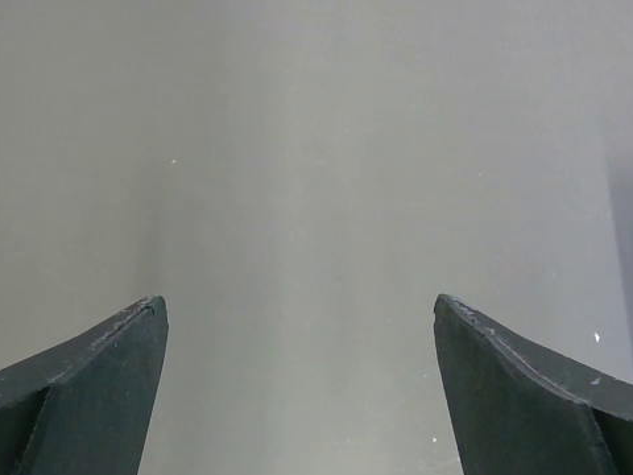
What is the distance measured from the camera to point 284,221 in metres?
0.398

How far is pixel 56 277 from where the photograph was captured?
0.363 metres

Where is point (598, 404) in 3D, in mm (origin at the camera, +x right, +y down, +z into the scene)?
(40, 24, 73)

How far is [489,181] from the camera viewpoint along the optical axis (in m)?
0.432

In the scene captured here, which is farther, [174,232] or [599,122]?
[599,122]

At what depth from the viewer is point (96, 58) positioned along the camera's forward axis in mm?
410

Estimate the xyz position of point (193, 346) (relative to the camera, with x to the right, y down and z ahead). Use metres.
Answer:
(-0.089, 0.078, 0.365)

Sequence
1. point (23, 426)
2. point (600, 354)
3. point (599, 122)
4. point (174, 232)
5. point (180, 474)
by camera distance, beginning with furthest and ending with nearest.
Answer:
point (599, 122)
point (600, 354)
point (174, 232)
point (180, 474)
point (23, 426)

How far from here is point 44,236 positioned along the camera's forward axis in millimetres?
369

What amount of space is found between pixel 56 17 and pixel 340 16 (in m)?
0.239

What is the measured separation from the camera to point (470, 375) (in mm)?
117

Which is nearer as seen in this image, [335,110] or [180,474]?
[180,474]

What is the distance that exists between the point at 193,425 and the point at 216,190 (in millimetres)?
173

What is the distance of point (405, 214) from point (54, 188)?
0.271 m

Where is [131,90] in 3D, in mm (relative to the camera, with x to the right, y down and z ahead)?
(-149, -118, 407)

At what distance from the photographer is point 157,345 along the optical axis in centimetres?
13.9

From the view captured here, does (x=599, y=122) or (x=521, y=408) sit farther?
(x=599, y=122)

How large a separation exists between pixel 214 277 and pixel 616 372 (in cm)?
32.0

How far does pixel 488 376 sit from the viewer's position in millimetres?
106

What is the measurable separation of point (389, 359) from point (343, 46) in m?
0.263

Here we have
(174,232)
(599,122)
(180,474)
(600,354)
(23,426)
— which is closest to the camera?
(23,426)

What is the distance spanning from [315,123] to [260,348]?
0.609 feet

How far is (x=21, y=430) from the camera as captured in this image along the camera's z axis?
7.2 cm
